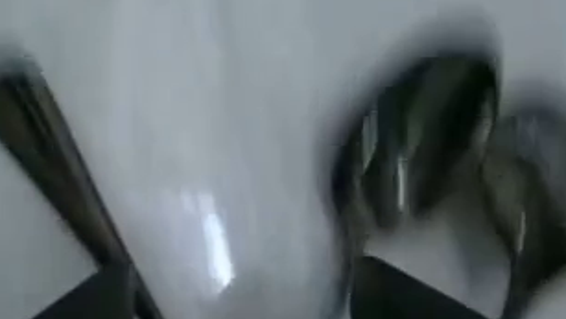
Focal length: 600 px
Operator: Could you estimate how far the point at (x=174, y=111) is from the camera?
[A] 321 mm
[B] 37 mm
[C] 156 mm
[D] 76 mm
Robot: C
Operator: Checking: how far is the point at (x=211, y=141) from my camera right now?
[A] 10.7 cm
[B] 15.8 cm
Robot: B
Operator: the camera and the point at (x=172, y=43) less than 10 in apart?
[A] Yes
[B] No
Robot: A
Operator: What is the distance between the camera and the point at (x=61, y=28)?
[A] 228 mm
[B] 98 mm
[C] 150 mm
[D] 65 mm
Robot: C
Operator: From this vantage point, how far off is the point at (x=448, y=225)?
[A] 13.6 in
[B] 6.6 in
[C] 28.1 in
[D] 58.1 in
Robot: B
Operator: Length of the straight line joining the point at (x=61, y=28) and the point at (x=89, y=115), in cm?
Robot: 2.4 cm
